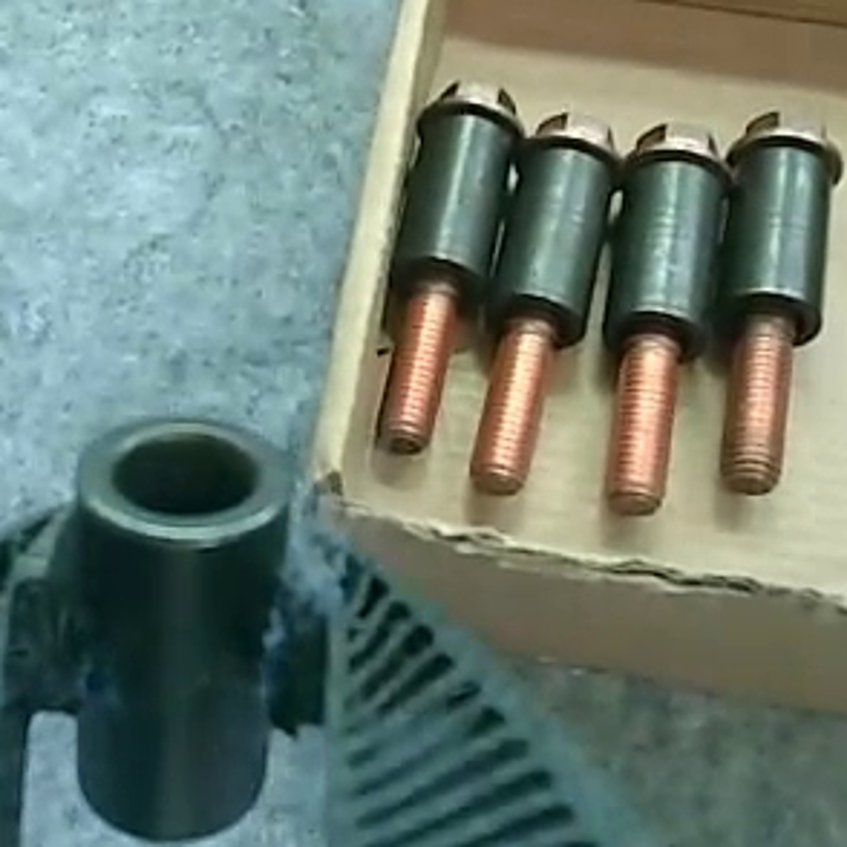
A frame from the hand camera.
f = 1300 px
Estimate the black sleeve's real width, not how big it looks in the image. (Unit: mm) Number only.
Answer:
17
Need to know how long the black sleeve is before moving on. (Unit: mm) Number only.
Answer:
40
